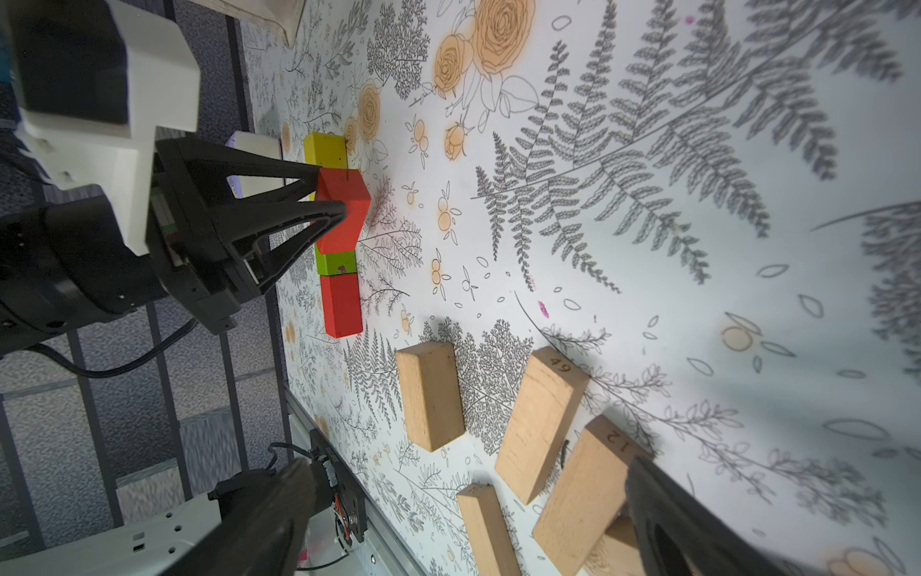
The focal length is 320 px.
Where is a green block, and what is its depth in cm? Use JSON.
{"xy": [334, 265], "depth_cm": 31.0}
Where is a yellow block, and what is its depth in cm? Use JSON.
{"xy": [324, 147], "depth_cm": 29.3}
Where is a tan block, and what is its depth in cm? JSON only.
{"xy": [554, 382], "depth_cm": 14.2}
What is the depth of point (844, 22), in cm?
8.0
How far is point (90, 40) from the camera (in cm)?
10.5
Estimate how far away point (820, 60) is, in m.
0.084
